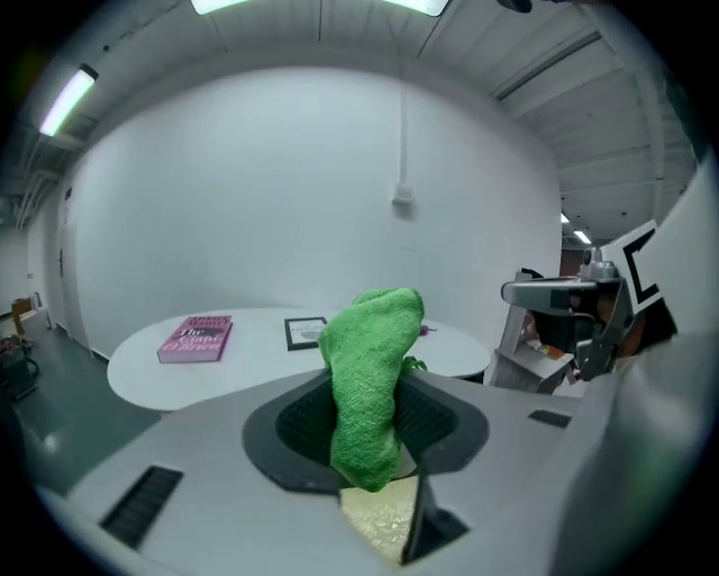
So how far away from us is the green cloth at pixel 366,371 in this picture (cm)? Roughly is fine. 9
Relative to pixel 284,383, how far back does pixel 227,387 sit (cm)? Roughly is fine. 16
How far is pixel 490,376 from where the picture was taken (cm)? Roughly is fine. 109
